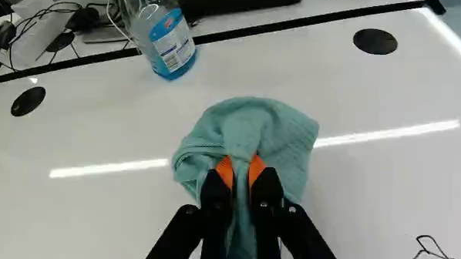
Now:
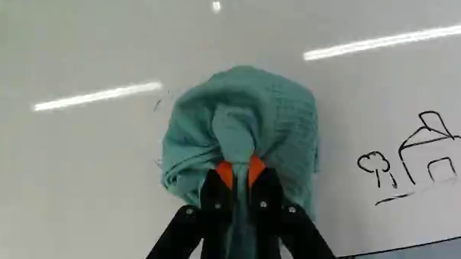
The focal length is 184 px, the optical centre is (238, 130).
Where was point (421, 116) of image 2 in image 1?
[418, 239]
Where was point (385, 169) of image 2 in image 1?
out of view
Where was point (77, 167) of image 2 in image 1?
out of view
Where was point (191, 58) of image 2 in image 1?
hidden
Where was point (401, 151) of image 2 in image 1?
out of view
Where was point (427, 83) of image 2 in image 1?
[417, 210]
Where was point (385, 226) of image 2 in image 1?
out of view
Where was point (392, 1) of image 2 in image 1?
[375, 143]
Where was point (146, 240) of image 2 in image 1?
out of view
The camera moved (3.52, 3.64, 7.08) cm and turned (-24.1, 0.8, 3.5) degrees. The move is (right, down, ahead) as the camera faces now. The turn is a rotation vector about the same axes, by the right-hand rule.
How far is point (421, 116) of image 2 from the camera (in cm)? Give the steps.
Match in image 1: (418, 239)
Lens distortion: too large to triangulate
Depth by eye ~ 19.6 cm
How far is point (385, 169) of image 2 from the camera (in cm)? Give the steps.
Match in image 1: out of view, so can't triangulate
Depth by eye ~ 19.5 cm
